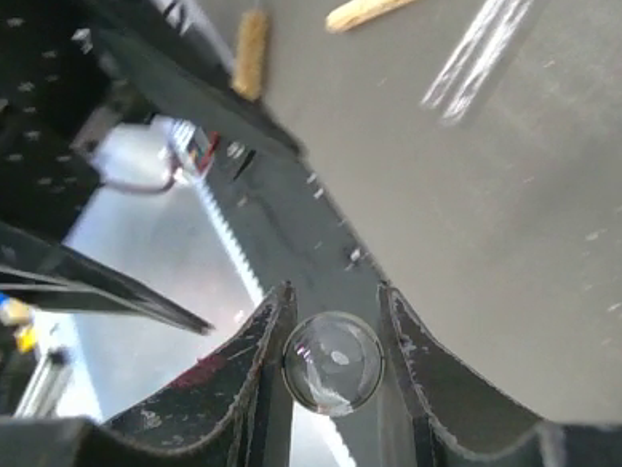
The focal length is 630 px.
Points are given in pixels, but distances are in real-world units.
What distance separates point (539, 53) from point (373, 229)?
17.8 centimetres

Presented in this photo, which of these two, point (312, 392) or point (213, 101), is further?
point (213, 101)

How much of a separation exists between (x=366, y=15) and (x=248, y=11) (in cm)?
16.2

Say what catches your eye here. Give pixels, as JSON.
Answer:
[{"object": "clear tube", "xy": [330, 363]}]

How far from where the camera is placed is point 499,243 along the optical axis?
40.0 cm

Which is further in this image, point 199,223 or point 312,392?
point 199,223

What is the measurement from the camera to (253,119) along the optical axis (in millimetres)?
230

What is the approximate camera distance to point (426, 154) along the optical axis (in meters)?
0.449

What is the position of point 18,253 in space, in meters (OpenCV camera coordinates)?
(-0.090, 0.006, 0.200)

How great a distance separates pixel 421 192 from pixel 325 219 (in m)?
0.101

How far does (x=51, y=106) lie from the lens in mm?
231

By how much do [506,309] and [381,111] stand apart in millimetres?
184

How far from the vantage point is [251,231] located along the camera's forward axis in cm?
59.8

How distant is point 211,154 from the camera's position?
65.9 cm

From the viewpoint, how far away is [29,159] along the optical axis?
230mm

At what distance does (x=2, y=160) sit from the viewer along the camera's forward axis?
0.223m

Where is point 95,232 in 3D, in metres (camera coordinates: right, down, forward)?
(-0.293, -0.002, 0.874)

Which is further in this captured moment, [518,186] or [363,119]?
[363,119]
